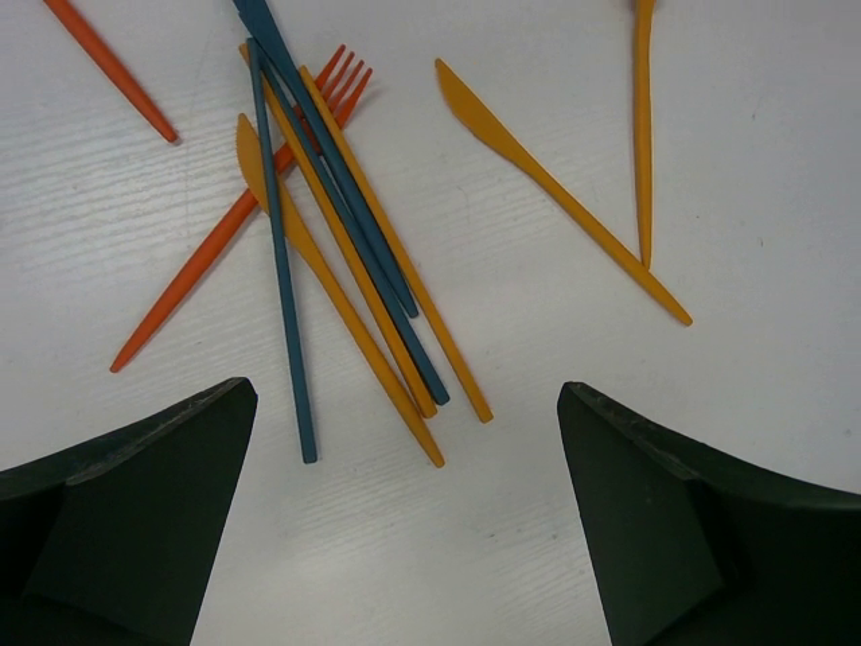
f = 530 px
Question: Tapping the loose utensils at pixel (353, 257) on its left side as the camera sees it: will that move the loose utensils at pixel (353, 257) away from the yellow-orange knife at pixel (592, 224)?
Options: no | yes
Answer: no

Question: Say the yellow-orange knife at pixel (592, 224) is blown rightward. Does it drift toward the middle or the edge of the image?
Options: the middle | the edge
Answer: the edge

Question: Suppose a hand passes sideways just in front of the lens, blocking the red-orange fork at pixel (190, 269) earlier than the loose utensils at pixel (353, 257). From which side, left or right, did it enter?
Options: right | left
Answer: left

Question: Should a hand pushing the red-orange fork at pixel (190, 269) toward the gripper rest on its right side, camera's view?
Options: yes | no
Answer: no

